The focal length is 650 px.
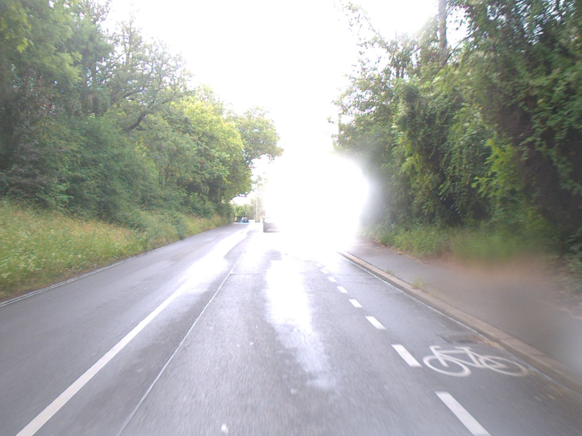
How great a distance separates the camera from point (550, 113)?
10216 mm

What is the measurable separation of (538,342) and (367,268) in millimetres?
10214

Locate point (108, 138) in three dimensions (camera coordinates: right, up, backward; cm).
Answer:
(-749, 312, -2673)

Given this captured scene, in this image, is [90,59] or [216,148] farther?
[216,148]

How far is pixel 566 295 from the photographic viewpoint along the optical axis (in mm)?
10090

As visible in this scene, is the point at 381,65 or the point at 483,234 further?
the point at 381,65

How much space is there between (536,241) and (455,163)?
4.22 m

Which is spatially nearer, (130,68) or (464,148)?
(464,148)

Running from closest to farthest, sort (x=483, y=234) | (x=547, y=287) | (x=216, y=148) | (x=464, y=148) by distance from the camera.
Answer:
(x=547, y=287)
(x=483, y=234)
(x=464, y=148)
(x=216, y=148)

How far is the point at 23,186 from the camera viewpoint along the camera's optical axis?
21.4m

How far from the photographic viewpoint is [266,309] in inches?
395

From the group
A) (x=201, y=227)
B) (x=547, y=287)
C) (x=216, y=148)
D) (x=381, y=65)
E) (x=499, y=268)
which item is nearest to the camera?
(x=547, y=287)

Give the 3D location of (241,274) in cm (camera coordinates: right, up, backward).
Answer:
(-116, -127, -1523)

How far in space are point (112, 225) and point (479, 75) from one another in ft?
67.5

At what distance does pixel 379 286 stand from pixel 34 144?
12892 millimetres

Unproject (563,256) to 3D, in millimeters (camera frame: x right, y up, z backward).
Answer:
(5081, -682, -12263)

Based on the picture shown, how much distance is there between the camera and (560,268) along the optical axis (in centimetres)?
1095

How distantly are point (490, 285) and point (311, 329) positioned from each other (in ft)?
16.3

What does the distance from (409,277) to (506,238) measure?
9.86 ft

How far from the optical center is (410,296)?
39.1ft

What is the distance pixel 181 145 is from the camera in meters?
43.5

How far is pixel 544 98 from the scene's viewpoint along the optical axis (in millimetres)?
10204

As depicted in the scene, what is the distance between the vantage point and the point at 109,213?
28.6 metres
